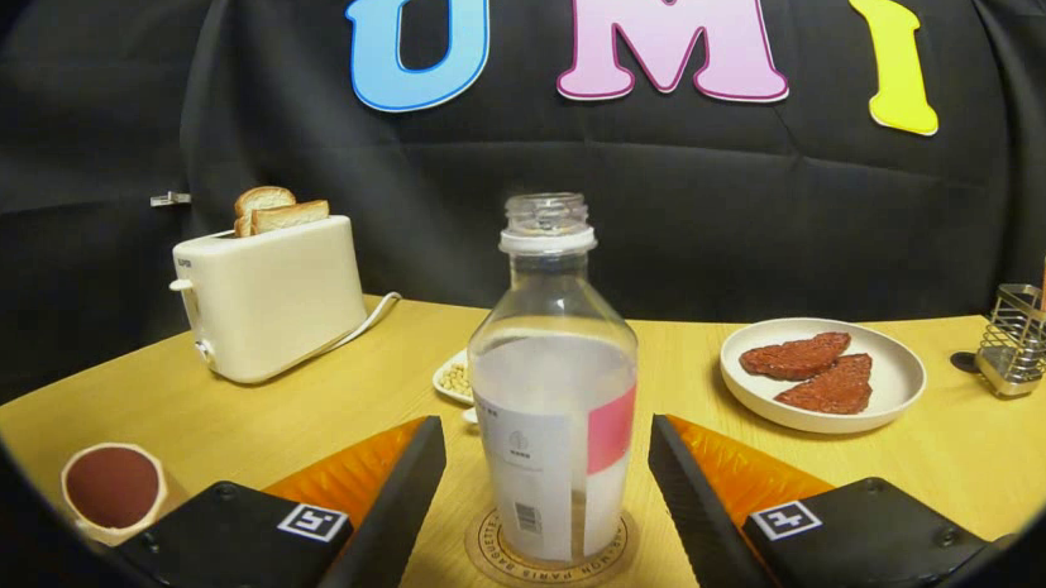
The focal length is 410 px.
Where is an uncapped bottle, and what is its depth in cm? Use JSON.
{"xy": [555, 390], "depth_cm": 11.0}
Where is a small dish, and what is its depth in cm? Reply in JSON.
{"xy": [454, 377], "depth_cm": 32.1}
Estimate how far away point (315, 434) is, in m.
0.257
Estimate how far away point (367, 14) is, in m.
0.602
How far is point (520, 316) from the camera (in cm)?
11.8
